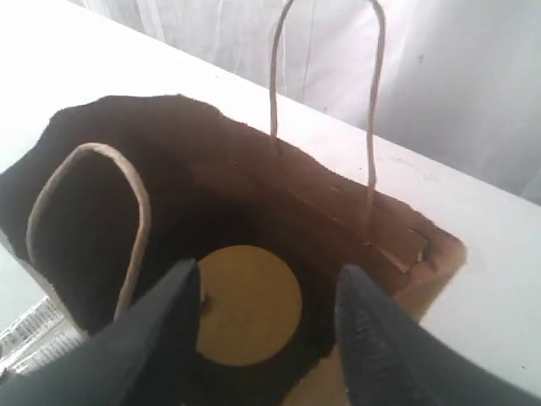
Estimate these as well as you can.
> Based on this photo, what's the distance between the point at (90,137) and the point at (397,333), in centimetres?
They're about 24.1 cm apart.
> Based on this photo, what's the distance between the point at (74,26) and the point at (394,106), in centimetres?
They're about 61.9 cm apart.
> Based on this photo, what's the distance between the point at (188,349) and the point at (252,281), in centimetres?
They're about 21.0 cm apart.
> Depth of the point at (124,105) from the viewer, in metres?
Depth: 0.271 m.
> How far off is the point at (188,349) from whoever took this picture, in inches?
4.2 in from the camera.
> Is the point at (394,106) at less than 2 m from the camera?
Yes
